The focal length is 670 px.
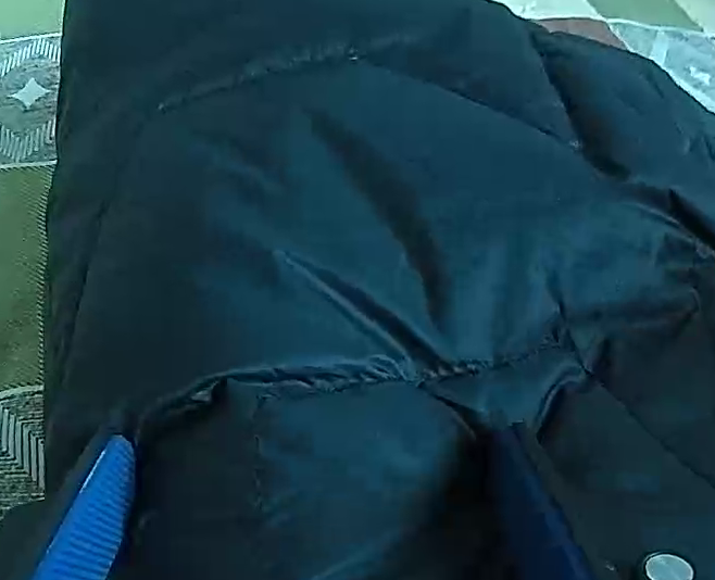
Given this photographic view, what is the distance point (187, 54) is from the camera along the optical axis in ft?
0.573

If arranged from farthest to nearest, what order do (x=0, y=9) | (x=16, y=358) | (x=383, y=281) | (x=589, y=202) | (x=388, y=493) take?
(x=0, y=9) > (x=16, y=358) > (x=589, y=202) > (x=383, y=281) > (x=388, y=493)

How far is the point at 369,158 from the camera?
151mm

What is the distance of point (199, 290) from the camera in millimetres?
126

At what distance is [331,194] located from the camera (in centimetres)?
14.4

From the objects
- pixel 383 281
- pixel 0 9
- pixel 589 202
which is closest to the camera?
pixel 383 281

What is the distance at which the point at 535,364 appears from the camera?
0.141 meters

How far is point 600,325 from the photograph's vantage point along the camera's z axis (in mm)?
152

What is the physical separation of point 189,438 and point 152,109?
0.092 meters

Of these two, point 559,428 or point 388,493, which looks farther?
point 559,428

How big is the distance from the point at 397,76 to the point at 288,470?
10.8 centimetres

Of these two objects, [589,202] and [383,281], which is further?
[589,202]

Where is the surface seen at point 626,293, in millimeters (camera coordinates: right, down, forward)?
(67, 1, 157)

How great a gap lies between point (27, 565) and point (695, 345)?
0.153 m

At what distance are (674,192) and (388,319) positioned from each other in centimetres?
9.8

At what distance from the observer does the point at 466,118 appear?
0.547 feet

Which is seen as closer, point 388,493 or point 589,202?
point 388,493

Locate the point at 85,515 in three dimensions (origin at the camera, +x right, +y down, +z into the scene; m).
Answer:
(-0.040, 0.034, 0.090)

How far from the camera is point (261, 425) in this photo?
0.364 feet

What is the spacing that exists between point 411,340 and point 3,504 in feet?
0.444

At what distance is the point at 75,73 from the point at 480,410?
0.514 ft

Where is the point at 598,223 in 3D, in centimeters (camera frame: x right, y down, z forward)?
(6.1, -1.7, 16.1)

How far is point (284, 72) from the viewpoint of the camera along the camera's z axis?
16.6 cm
